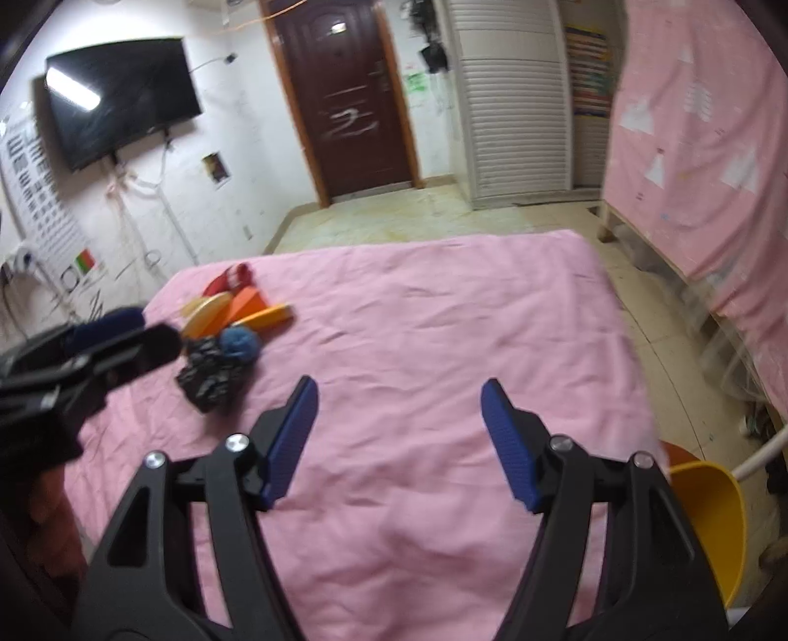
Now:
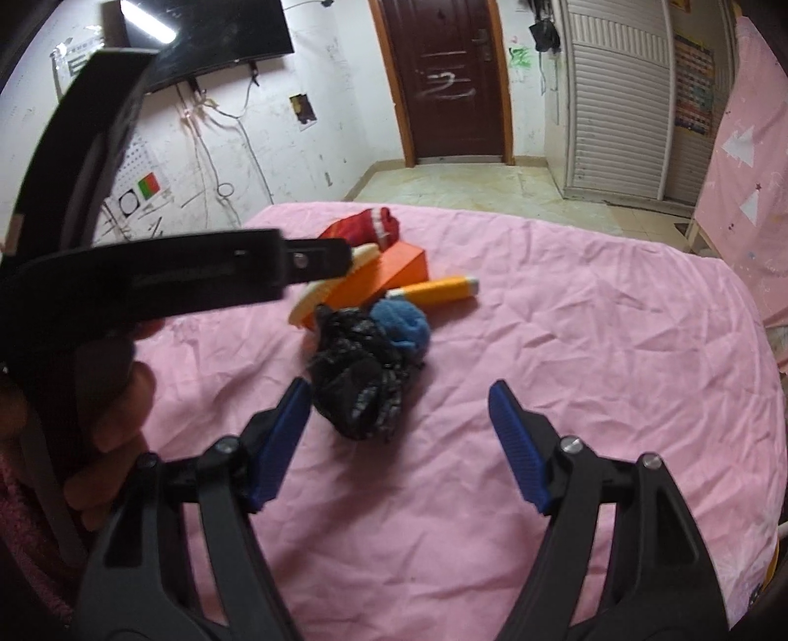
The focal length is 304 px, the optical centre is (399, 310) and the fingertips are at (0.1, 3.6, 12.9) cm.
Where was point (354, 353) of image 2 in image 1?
[200, 361]
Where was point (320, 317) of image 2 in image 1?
[185, 344]
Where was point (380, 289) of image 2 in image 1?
[228, 322]
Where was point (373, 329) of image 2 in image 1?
[215, 346]
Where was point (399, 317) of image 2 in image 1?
[231, 337]
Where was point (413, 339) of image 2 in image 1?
[243, 350]
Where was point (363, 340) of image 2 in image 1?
[208, 353]
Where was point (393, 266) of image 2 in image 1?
[237, 306]
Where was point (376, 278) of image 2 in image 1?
[227, 315]
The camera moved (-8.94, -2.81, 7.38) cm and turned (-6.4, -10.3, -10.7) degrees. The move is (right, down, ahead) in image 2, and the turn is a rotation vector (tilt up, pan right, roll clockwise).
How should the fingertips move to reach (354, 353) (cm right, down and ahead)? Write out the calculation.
Match in image 1: (200, 361)
Lens distortion: too large to triangulate
Depth by eye ≈ 12.9 cm
Right of the camera = (x - centre x) · depth / focal length = (354 - 399) · 12.9 / 304 = -1.9 cm
Down from the camera = (y - centre y) · depth / focal length = (353 - 310) · 12.9 / 304 = 1.8 cm
From the fingertips = (right, down, depth) - fingertips = (-1.9, 1.8, 12.9) - (0.1, 3.6, 12.9) = (-2.0, -1.8, 0.0) cm
Would the fingertips close on that exact spot? maybe
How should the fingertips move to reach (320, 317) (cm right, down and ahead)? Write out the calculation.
Match in image 1: (185, 344)
Lens distortion: too large to triangulate
Depth by eye ≈ 14.3 cm
Right of the camera = (x - centre x) · depth / focal length = (320 - 399) · 14.3 / 304 = -3.7 cm
Down from the camera = (y - centre y) · depth / focal length = (317 - 310) · 14.3 / 304 = 0.3 cm
From the fingertips = (right, down, depth) - fingertips = (-3.7, 0.3, 14.3) - (0.1, 3.6, 12.9) = (-3.8, -3.3, 1.4) cm
Would the fingertips close on that exact spot? no
